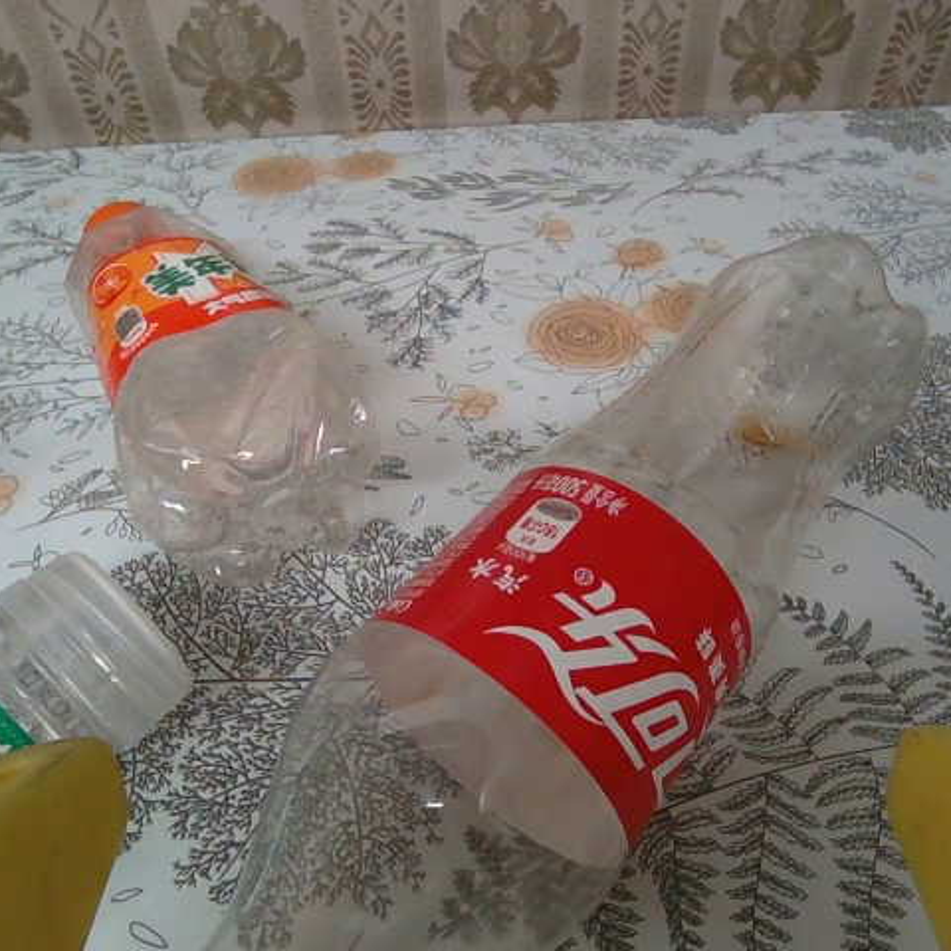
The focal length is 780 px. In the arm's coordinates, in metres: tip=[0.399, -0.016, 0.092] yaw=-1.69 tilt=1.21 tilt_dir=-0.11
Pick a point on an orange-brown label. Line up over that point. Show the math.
Orange-brown label: pixel (171, 286)
Spot straight below the gripper: (516, 936)
Offset right in the picture ≈ -0.084 m
Offset up in the picture ≈ 0.135 m
Picture right, in the arm's axes = (cos(yaw), sin(yaw)) = (cos(-1.69), sin(-1.69)) = (-0.119, -0.993)
Picture up, in the arm's axes = (-sin(yaw), cos(yaw)) = (0.993, -0.119)
Move = offset right · picture right + offset up · picture up = -0.084 · (-0.119, -0.993) + 0.135 · (0.993, -0.119) = (0.144, 0.067) m
Goal = tip + move = (0.399, -0.016) + (0.144, 0.067) = (0.543, 0.051) m
Length of the move = √(0.144² + 0.067²) = 0.159 m
Already lined up (within 0.02 m)? 0.159 ≥ 0.02, so no
